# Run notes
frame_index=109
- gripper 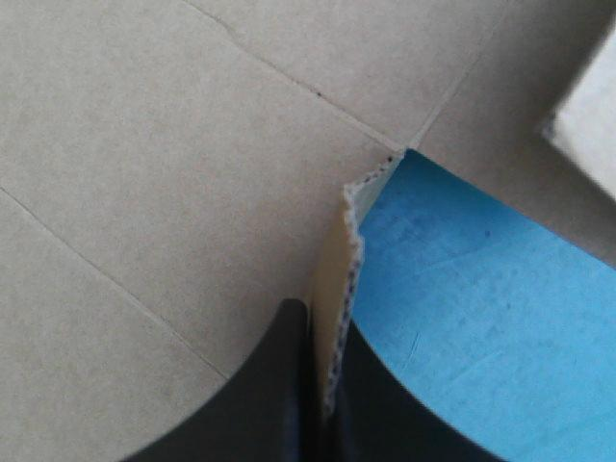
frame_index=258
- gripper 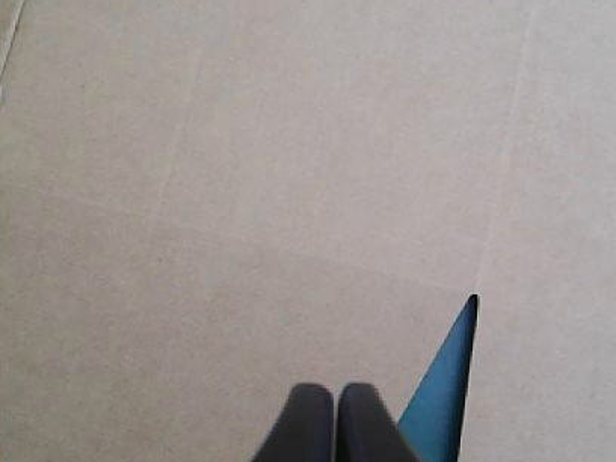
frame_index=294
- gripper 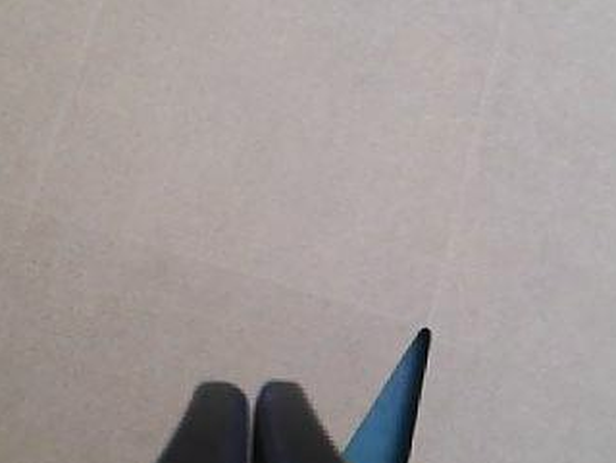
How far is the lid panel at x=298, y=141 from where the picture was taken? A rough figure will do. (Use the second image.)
Approximately 11 inches
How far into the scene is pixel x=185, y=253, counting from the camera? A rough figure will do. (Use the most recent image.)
Approximately 11 inches
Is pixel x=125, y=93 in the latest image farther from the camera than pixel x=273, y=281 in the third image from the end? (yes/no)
Yes
